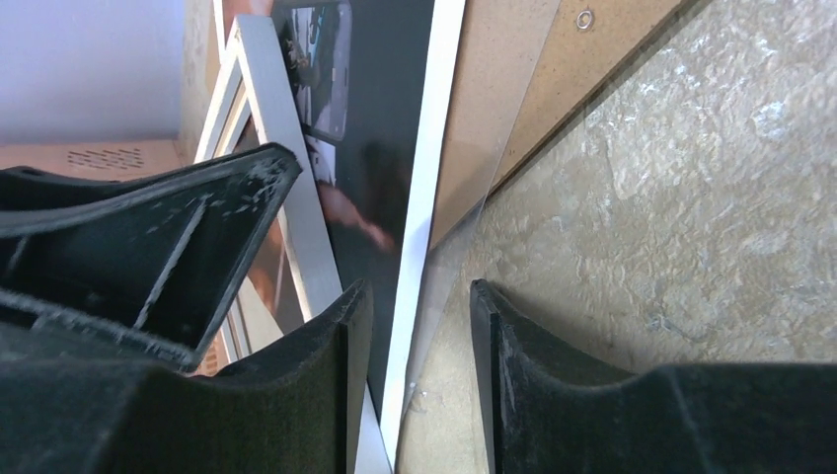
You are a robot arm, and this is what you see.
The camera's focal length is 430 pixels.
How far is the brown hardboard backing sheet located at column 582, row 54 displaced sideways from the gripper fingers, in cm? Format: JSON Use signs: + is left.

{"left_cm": -3.9}

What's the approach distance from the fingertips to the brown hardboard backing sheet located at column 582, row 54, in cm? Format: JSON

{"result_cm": 1.9}

